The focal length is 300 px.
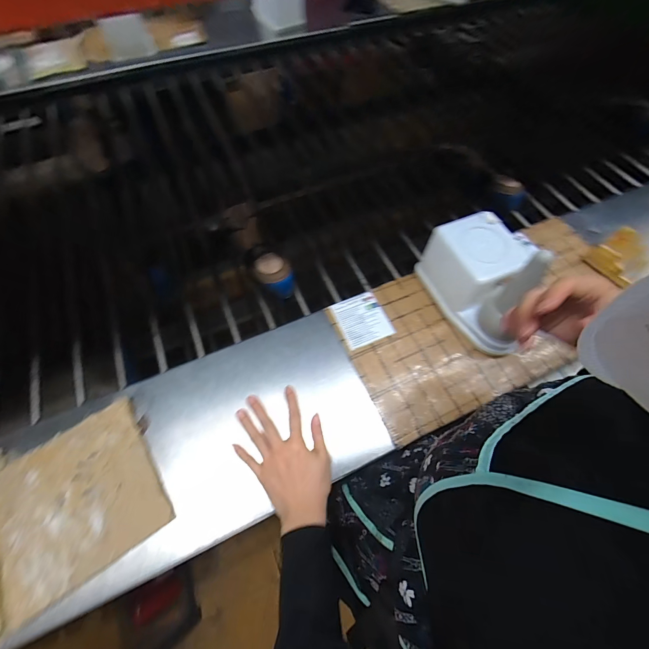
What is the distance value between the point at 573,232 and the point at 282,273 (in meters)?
0.552

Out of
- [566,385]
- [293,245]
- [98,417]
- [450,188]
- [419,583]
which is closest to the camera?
[566,385]

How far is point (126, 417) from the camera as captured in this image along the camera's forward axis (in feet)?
1.352

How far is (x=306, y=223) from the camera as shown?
1435 mm

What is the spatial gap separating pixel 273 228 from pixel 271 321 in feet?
3.345

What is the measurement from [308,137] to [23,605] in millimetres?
1280

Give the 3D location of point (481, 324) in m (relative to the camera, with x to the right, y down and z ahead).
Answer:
(0.234, 0.000, 0.450)

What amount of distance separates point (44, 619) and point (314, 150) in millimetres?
1322

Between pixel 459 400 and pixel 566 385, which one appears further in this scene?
pixel 459 400

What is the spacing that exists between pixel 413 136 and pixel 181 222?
106.1cm

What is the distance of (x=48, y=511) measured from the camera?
0.366 meters

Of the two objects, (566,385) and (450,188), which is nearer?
(566,385)

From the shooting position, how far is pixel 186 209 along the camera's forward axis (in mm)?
1212

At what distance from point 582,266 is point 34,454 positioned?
2.938 ft

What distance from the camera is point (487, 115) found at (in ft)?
4.621

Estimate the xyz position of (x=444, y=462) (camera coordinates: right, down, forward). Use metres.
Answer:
(0.094, 0.108, 0.236)

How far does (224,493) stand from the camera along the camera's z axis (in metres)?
0.384

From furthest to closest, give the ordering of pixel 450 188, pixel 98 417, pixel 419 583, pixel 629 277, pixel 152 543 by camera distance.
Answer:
1. pixel 450 188
2. pixel 629 277
3. pixel 98 417
4. pixel 152 543
5. pixel 419 583

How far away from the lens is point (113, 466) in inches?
15.29

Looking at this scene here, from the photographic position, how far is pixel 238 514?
1.213ft

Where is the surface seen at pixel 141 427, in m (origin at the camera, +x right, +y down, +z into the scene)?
(-0.248, 0.140, 0.409)

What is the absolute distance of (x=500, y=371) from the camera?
1.455 feet
